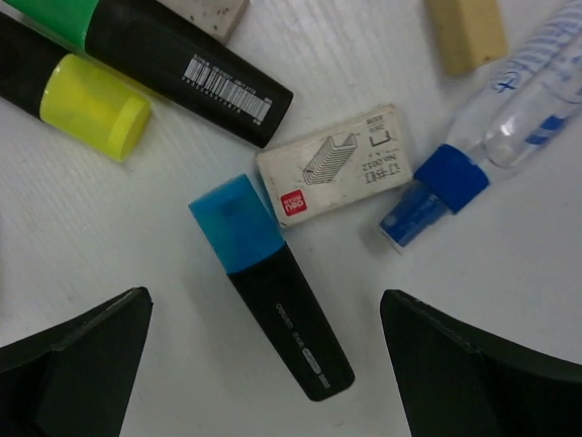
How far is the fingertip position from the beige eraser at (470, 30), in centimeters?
11.4 cm.
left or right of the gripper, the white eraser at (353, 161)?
Right.
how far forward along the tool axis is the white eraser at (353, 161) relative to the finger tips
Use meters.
0.036 m.
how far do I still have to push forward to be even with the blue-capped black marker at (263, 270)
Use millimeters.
12 mm.
